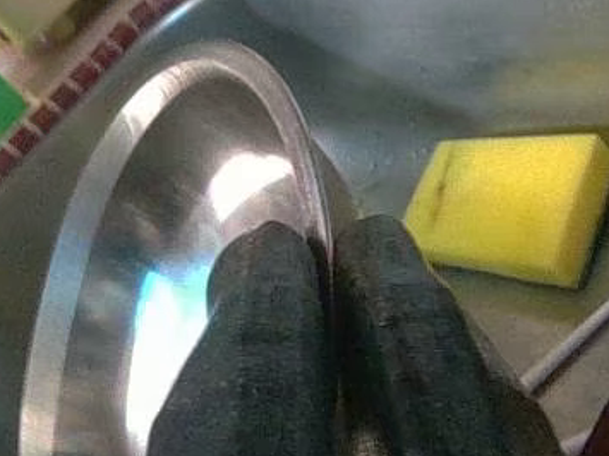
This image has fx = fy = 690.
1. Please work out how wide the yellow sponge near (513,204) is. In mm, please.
91 millimeters
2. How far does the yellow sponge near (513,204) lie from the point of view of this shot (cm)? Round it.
31 centimeters
